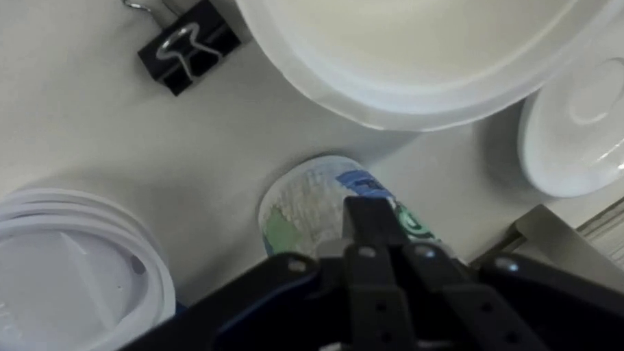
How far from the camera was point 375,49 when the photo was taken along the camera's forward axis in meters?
0.172

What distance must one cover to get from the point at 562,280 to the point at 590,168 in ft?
0.666

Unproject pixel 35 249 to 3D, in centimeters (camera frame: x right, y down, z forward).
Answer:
(-10.3, 2.7, 18.2)

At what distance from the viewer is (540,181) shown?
275 mm

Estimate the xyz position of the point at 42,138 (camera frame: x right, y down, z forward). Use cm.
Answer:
(-9.9, -1.4, 17.9)

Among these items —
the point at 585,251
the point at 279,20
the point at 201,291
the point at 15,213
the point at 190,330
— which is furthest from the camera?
the point at 585,251

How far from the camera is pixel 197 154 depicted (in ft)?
0.684

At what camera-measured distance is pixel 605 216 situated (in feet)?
1.148

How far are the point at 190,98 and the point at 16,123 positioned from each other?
0.206 feet

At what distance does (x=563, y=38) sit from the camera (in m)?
0.173

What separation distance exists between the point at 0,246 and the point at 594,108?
0.951 ft

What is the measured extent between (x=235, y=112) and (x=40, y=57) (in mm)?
74

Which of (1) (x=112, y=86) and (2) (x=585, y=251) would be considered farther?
(2) (x=585, y=251)

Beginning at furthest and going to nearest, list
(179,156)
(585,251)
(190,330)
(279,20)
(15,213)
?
1. (585,251)
2. (179,156)
3. (15,213)
4. (279,20)
5. (190,330)

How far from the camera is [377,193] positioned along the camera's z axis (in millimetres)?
215

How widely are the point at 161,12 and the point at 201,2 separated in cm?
1.4

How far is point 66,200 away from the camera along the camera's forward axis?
0.600 feet

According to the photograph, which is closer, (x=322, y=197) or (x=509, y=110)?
(x=322, y=197)

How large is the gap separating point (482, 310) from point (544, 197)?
9.69 inches

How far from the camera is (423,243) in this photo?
0.133m

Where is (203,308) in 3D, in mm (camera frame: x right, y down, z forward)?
(-22, 27, 103)

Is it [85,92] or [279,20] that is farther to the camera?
[85,92]

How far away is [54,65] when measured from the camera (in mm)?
167
